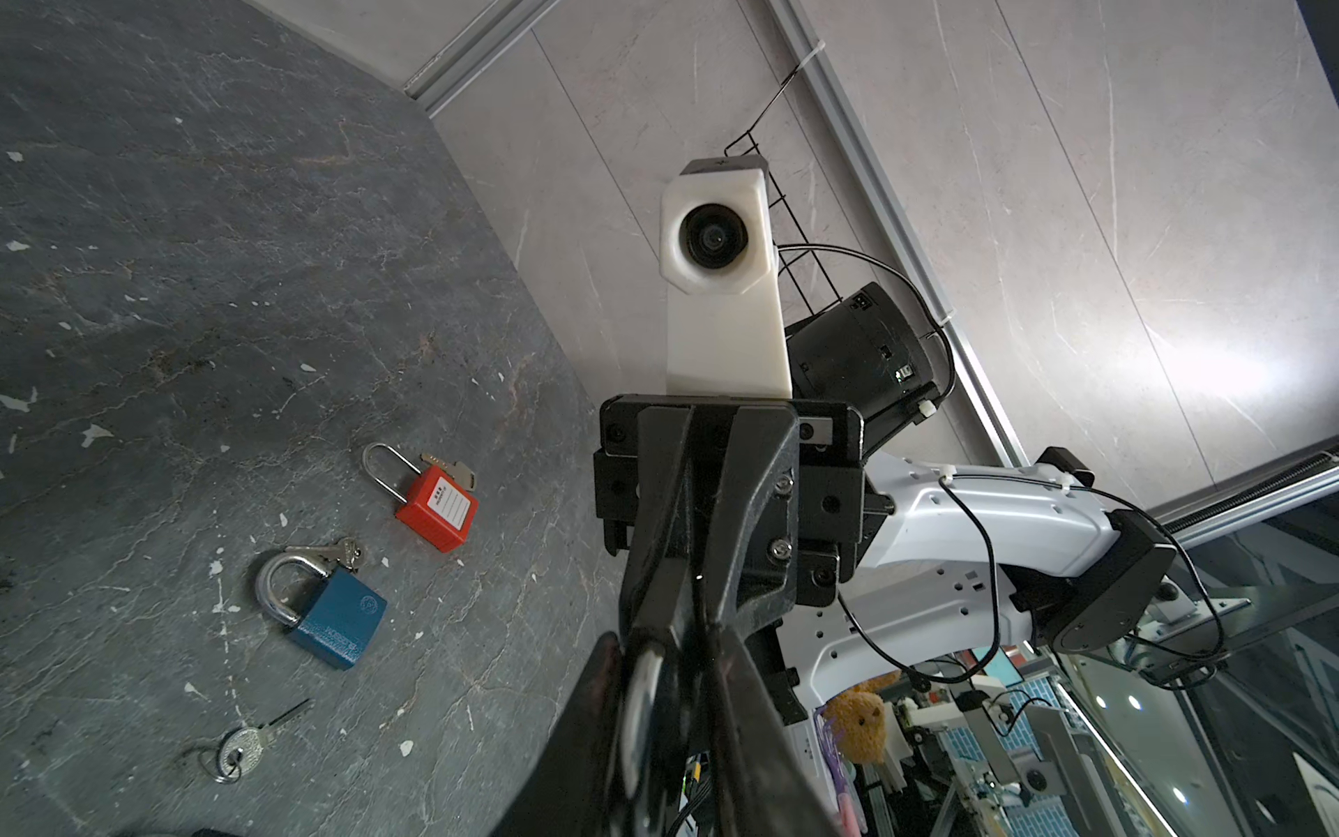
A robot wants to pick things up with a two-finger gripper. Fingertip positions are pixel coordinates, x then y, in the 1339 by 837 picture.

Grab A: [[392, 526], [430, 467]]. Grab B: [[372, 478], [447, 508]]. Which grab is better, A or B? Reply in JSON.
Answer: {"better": "A", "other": "too_narrow"}

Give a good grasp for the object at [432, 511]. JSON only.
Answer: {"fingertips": [[394, 547], [440, 462]]}

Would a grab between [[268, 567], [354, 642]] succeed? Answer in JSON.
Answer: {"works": false, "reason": "too_narrow"}

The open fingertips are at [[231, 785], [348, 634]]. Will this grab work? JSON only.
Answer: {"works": false, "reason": "finger_hits_object"}

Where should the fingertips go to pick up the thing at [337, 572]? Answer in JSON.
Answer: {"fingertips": [[273, 661], [345, 561]]}

